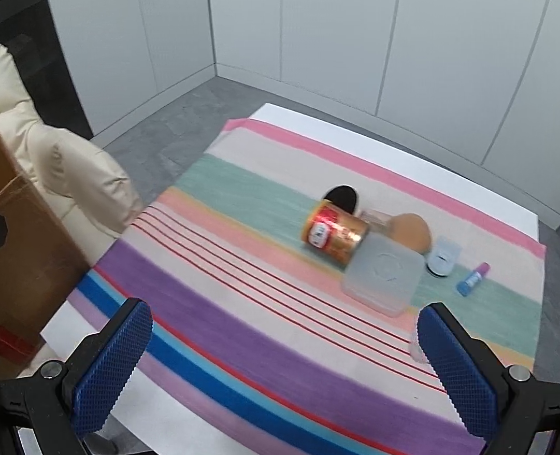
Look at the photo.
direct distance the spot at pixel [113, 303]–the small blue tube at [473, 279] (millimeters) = 434
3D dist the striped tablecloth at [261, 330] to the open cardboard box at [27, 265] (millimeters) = 277
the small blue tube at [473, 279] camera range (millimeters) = 335
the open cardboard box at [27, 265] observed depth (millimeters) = 275
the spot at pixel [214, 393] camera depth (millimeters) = 282
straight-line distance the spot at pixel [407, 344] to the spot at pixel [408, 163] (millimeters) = 294
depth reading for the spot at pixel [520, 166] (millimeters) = 909
